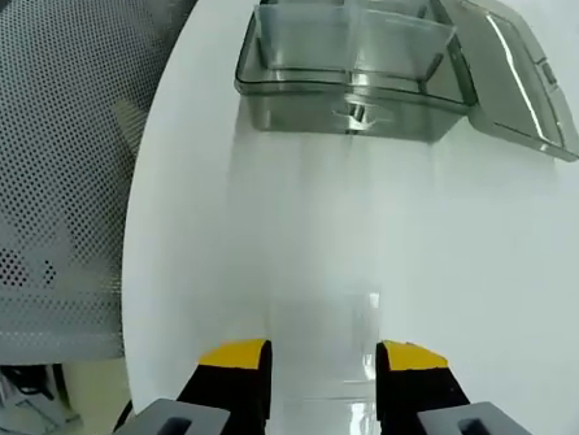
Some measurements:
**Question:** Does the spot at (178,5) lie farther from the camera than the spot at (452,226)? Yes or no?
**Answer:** Yes.

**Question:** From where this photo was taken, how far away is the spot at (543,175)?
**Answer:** 13.9 cm.

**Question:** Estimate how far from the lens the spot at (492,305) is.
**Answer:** 12.6 cm.

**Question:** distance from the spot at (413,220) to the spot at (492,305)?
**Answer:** 7.6 cm.

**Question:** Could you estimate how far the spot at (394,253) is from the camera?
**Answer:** 13.8 cm.

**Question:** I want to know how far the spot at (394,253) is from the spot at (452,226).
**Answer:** 4.1 cm.

